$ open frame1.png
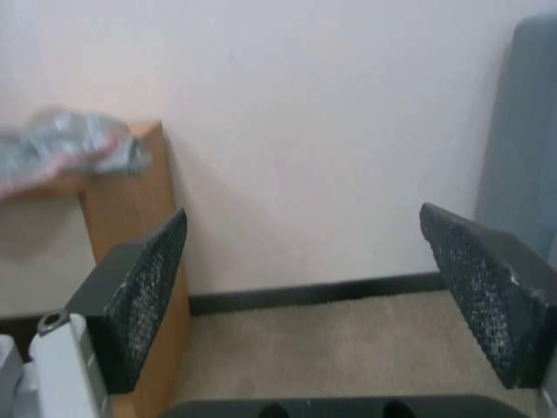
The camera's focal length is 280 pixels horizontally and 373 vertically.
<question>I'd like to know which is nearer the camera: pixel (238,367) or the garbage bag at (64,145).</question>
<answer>The closer one is the garbage bag at (64,145).</answer>
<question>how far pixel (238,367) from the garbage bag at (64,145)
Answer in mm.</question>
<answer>Best guess: 522 mm.</answer>
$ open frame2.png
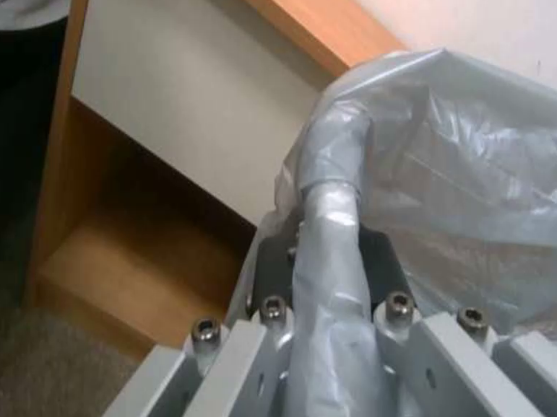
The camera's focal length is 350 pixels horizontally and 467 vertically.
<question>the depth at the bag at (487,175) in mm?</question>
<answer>Close to 159 mm.</answer>
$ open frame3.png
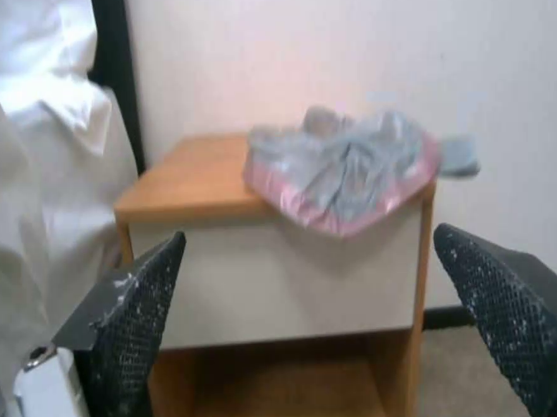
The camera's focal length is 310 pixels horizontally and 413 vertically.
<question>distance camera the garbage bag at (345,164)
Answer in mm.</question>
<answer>361 mm from the camera.</answer>
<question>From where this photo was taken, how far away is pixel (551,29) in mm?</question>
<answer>About 643 mm.</answer>
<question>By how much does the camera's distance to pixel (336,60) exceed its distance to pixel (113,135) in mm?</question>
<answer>I'd say 112 mm.</answer>
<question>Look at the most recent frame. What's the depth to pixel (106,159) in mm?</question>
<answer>Maybe 488 mm.</answer>
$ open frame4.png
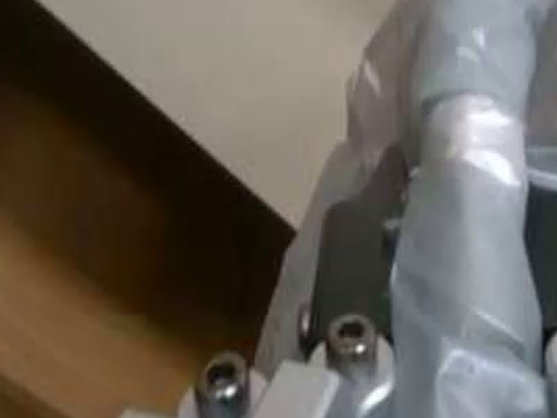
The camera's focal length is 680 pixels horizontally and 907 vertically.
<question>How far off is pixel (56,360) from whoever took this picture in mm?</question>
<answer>Approximately 534 mm.</answer>
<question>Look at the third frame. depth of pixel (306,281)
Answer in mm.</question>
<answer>Approximately 412 mm.</answer>
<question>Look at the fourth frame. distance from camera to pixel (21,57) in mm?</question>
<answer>Around 634 mm.</answer>
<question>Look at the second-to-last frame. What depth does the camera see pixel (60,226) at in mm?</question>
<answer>I'd say 379 mm.</answer>
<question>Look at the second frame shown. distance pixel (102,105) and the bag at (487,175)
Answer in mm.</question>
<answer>Looks like 335 mm.</answer>
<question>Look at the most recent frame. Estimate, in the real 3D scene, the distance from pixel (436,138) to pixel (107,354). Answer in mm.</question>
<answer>My estimate is 466 mm.</answer>
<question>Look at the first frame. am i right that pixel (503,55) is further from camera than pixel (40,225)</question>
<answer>yes</answer>
